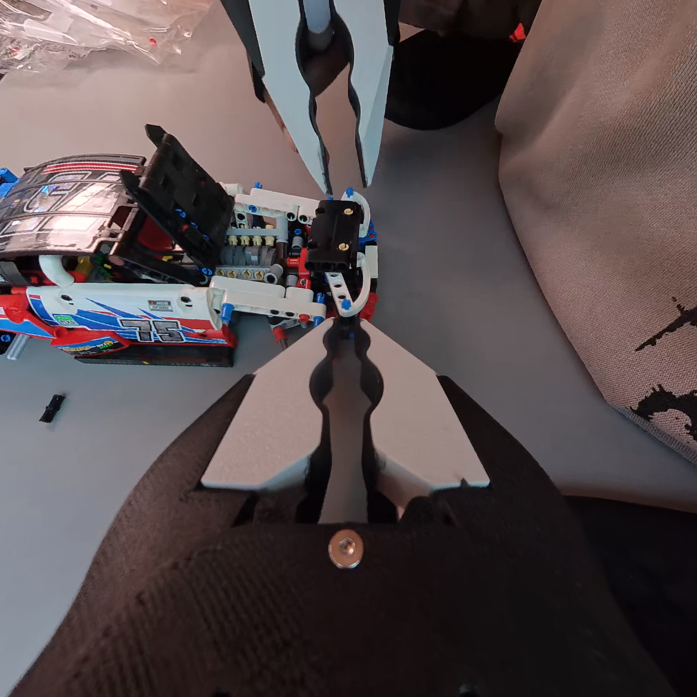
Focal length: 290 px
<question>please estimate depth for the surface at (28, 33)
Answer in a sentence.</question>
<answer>Measured from the camera, the surface at (28, 33) is 34 centimetres away.</answer>
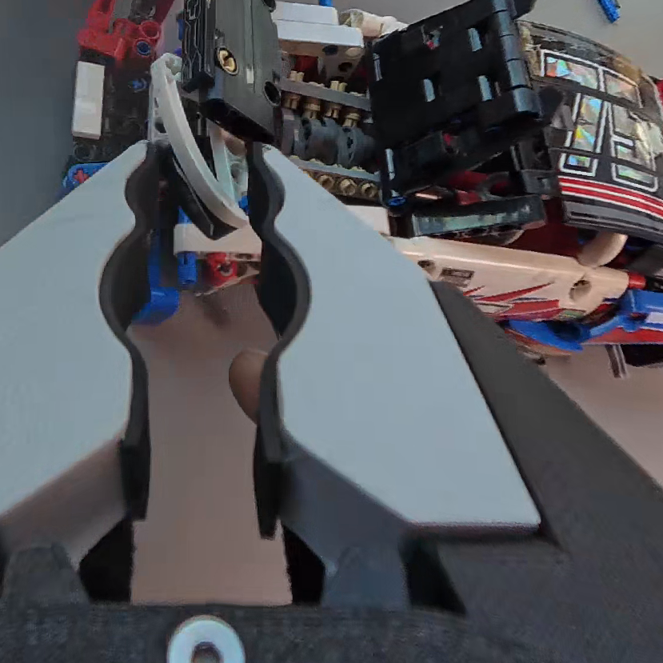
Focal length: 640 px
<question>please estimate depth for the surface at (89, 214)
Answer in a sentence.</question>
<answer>Measured from the camera, the surface at (89, 214) is 10 centimetres away.</answer>
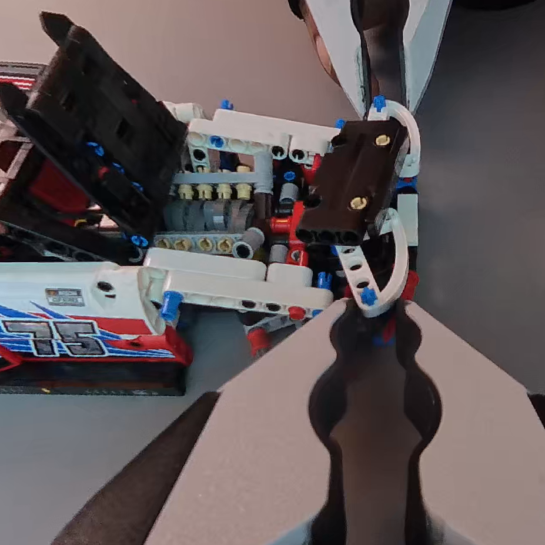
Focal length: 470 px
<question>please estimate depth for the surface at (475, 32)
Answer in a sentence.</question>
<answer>Measured from the camera, the surface at (475, 32) is 29 centimetres away.</answer>
